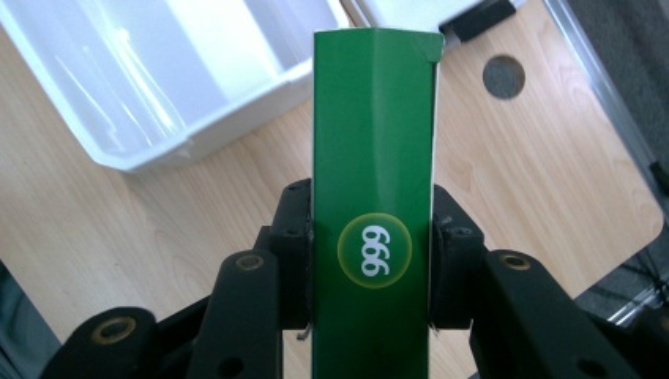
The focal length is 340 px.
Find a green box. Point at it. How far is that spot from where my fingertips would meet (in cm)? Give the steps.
Where the fingertips would meet: pixel (361, 209), depth: about 11.2 cm
Green box: pixel (374, 63), depth: about 7.9 cm
Ahead = object depth - fingertip depth = 7.9 - 11.2 = -3.3 cm
Right of the fingertips: about 0.1 cm
Down from the fingertips: about -3.5 cm
Total distance = sqrt(ahead^2 + right^2 + down^2) = sqrt((-3.3)^2 + 0.1^2 + (-3.5)^2) = 4.8 cm
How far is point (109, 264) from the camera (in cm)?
32.0
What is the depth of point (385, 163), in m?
0.081
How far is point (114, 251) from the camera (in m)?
0.320
